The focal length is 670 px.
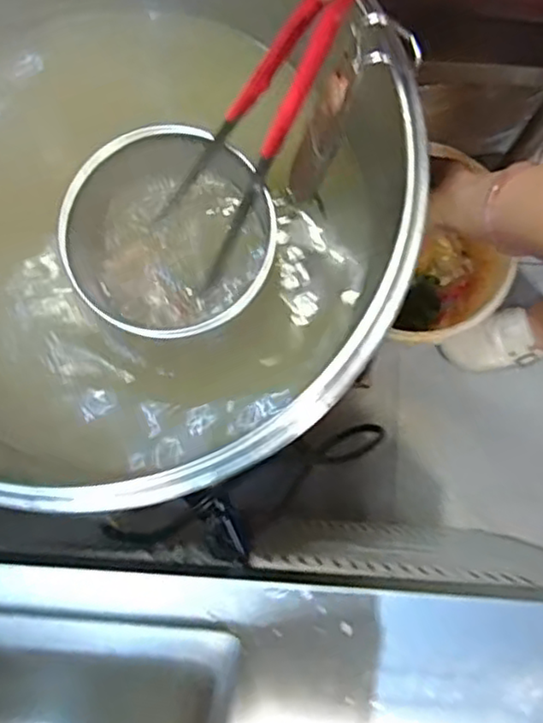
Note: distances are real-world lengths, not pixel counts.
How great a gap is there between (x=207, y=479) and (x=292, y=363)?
6.83 inches

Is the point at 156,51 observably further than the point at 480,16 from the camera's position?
No

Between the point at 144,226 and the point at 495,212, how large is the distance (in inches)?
11.19

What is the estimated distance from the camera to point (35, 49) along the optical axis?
22.57 inches

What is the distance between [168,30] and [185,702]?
528 millimetres

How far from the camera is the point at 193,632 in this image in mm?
399

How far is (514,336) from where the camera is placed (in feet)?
3.89

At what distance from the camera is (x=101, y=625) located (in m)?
0.40

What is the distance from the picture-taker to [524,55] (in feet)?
2.46

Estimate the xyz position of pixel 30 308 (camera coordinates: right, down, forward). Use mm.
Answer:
(-198, -43, 554)

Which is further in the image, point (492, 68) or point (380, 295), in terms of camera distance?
point (492, 68)

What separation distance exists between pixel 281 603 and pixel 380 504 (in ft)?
2.61

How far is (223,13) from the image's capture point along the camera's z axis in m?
0.59

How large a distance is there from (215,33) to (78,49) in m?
0.12

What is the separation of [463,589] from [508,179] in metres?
0.31

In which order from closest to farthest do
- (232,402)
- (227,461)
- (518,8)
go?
(227,461) → (232,402) → (518,8)

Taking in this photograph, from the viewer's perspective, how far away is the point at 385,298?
15.98 inches

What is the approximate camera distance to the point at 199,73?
1.976 feet

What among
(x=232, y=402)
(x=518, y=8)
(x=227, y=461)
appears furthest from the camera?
(x=518, y=8)

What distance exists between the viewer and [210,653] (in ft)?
1.28

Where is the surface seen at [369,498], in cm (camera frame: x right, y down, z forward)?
(17.0, 23.7, 118.2)

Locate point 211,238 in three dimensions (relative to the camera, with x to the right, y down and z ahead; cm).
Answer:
(-5.1, -10.4, 56.6)

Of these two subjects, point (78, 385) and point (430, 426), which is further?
point (430, 426)
